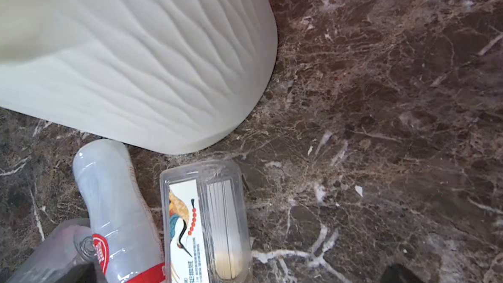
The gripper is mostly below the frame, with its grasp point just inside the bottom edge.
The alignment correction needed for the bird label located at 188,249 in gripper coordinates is 3.5 cm left and 8.4 cm down.
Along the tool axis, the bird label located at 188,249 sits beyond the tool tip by 8.1 cm.
